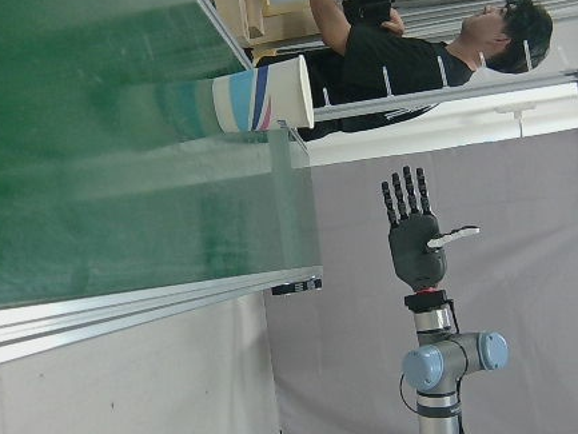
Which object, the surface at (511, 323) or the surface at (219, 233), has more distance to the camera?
The surface at (511, 323).
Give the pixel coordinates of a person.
(422, 51)
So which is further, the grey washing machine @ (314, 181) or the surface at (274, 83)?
No grey washing machine in view.
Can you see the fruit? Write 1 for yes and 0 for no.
0
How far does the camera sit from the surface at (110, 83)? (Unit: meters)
Roughly 0.33 m.
